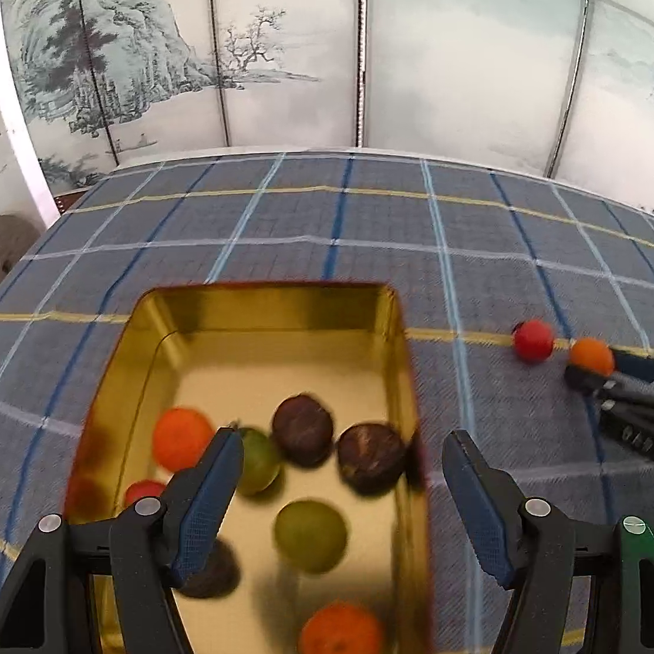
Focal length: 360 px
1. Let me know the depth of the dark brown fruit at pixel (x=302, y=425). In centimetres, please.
19.0 cm
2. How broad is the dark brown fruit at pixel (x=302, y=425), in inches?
1.5 in
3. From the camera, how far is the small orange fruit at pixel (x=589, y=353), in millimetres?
219 mm
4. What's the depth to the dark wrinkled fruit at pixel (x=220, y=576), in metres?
0.142 m
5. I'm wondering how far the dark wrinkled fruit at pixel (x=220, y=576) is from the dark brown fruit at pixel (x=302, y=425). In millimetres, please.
93 mm
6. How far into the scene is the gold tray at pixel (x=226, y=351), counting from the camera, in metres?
0.253 m
